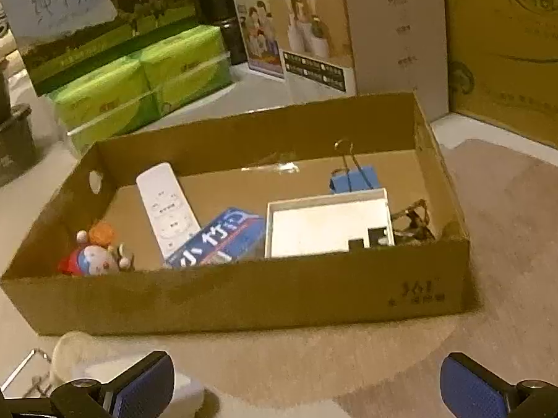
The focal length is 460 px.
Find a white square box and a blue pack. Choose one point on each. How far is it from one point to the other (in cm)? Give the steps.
White square box: pixel (331, 228), depth ≈ 32.3 cm
Blue pack: pixel (219, 243), depth ≈ 33.1 cm
Gap across the image ≈ 8.1 cm
Depth gap = 33.1 - 32.3 = 0.8 cm
Straight-line distance = sqrt(gap across the image^2 + depth gap^2) = sqrt(8.1^2 + 0.8^2) = 8.1 cm
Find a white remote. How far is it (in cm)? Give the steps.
Location: (167, 209)
Edges: (148, 219), (187, 200)
Apparent size = sqrt((187 - 148)^2 + (219 - 200)^2) = 43 px
True size ≈ 3.9 cm
Depth = focal length * true size / apparent size = 460 * 3.9 / 43 = 41.7 cm
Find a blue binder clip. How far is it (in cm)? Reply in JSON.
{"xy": [352, 179], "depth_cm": 39.4}
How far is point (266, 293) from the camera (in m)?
0.281
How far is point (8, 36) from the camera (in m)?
0.957
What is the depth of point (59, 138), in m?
0.635
